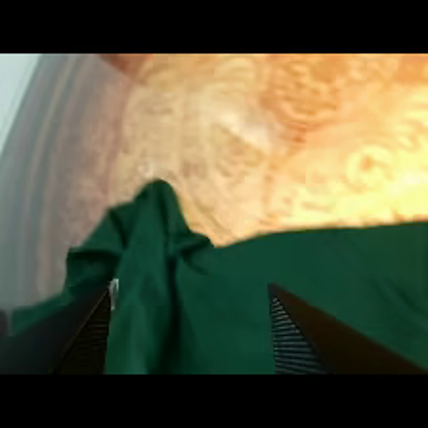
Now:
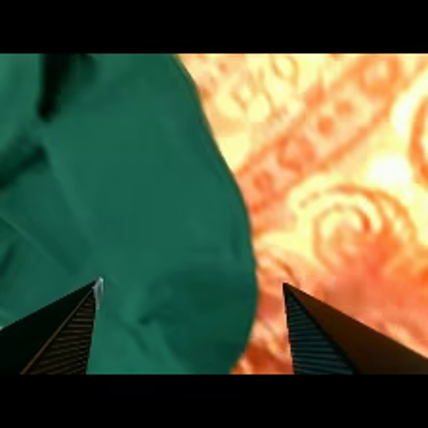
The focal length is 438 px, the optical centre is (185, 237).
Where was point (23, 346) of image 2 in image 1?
on the gripper
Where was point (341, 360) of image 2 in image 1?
on the gripper
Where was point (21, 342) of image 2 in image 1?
on the gripper
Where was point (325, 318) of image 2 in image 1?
on the gripper
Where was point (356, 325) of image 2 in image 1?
on the gripper
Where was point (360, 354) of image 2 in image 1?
on the gripper
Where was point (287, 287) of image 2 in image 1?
on the gripper
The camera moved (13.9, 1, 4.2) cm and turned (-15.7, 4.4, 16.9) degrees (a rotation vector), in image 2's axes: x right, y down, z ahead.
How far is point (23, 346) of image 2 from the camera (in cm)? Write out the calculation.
Same point in image 1: it moves with the camera, so can't triangulate
Estimated depth ~ 14.3 cm
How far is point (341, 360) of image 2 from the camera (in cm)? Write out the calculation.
Same point in image 1: it moves with the camera, so can't triangulate
Estimated depth ~ 13.4 cm
